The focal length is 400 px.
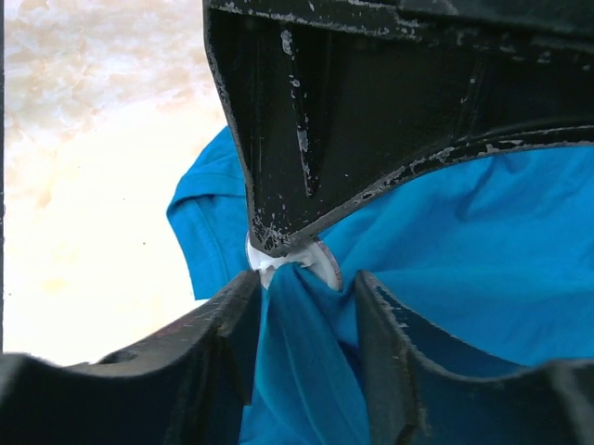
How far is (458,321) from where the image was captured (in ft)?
0.742

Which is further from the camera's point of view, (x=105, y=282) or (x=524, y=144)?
(x=105, y=282)

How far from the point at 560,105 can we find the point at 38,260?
11.55 inches

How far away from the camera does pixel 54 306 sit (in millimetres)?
247

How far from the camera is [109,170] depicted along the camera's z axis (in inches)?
12.24

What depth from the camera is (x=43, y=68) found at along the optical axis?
1.243 feet

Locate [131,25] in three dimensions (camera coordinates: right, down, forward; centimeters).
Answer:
(-17.2, -20.5, 42.5)

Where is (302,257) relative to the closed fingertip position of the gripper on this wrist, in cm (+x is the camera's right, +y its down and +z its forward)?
(-0.2, -1.0, -1.1)

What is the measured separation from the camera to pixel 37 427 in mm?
34

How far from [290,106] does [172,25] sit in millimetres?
392

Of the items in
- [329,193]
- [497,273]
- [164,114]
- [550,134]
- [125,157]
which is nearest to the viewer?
[550,134]

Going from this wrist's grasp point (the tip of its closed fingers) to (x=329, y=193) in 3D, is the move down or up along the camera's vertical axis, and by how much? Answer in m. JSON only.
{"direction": "up", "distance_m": 0.029}

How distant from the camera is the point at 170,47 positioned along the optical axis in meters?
0.403

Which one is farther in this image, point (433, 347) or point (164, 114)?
point (164, 114)

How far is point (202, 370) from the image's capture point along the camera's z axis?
2.78 inches

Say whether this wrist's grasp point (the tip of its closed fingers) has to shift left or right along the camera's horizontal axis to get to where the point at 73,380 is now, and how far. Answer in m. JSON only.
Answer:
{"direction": "left", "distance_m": 0.025}

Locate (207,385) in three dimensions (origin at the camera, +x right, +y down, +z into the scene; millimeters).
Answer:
(-16, 28, 70)

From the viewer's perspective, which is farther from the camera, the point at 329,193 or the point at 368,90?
the point at 329,193

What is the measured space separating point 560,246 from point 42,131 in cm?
39.7

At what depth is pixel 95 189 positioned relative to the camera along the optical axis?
0.983 feet

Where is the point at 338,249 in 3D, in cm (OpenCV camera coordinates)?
(2.5, 1.7, 24.1)

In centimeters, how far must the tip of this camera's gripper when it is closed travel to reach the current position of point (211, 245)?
13.6

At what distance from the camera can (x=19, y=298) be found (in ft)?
0.818

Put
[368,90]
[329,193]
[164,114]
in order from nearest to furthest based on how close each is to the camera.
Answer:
[368,90]
[329,193]
[164,114]

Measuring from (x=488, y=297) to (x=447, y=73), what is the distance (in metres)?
0.193
